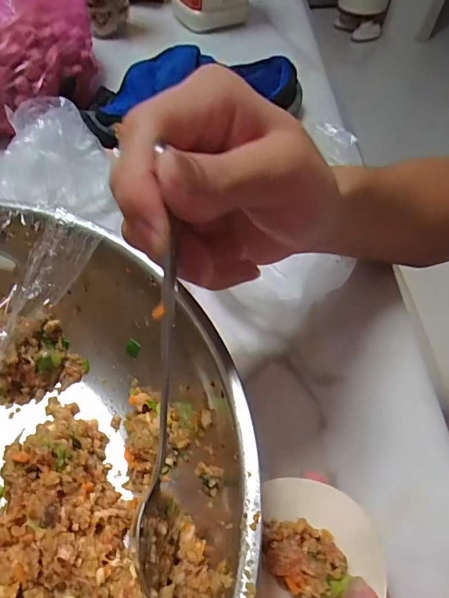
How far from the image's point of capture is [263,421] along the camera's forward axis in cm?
26.6

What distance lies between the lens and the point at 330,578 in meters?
0.177

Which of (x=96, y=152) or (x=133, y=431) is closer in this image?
(x=133, y=431)

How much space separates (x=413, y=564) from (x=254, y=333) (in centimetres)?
17.2

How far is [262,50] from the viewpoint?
68.3cm

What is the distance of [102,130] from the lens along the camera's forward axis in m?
0.410

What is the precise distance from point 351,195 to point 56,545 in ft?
0.777

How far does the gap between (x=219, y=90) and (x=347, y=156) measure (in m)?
0.242

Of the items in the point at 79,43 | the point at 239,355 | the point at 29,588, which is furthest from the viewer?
the point at 79,43

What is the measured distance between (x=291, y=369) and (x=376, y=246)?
0.335 feet

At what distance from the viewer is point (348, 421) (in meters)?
0.271

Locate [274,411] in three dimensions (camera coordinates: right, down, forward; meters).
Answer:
(0.032, 0.078, 0.271)

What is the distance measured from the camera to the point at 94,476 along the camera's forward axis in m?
0.220

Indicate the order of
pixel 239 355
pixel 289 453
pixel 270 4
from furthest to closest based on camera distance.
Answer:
pixel 270 4 > pixel 239 355 > pixel 289 453

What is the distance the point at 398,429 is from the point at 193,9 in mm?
584

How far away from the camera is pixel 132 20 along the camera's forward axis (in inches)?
24.25

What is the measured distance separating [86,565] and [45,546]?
0.077 feet

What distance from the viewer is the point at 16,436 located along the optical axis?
24.2 cm

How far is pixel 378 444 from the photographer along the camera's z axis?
10.35 inches

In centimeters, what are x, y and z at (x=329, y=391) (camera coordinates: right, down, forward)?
(7.0, 6.7, 28.6)

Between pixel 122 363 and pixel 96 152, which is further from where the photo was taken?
pixel 96 152

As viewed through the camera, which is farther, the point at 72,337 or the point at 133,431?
the point at 72,337

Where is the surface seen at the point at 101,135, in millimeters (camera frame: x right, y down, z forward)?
(-119, -148, 411)
